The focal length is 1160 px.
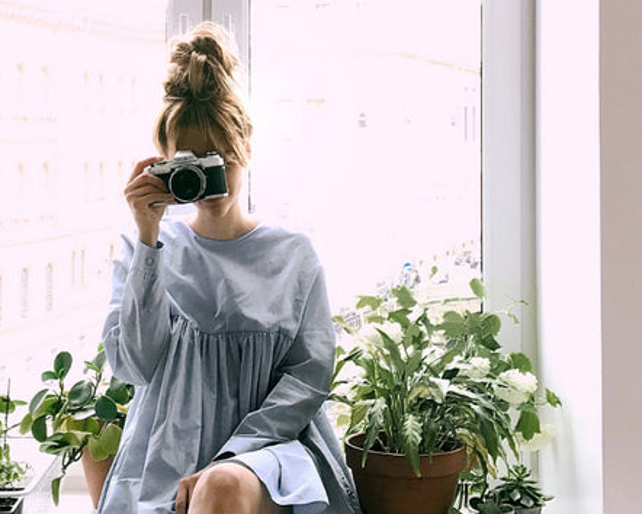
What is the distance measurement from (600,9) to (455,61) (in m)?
0.40

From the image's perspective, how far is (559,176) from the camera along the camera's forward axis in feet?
6.09

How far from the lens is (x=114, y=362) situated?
5.72ft

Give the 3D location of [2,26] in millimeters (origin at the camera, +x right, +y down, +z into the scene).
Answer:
(-552, -400, 1989)

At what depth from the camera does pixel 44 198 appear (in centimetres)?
200

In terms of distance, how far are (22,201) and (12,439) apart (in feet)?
1.39

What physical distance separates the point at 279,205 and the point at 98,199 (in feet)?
1.04

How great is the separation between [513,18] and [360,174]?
1.19 ft

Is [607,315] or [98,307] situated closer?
[607,315]

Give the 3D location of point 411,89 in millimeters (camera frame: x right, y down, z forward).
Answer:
(154, -286, 2016)

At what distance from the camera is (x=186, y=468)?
5.47ft

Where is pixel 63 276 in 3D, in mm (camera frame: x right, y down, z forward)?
(-449, 34, 2001)

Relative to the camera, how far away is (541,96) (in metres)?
1.97

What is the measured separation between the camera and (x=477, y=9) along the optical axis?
2.02 m

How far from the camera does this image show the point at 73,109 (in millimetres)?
1997

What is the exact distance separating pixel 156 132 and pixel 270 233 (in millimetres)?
238

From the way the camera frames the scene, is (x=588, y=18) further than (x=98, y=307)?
No

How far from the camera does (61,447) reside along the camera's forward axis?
5.86 ft

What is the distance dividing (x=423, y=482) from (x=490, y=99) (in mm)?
688

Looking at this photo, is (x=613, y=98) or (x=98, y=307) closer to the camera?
(x=613, y=98)

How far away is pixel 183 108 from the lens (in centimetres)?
176
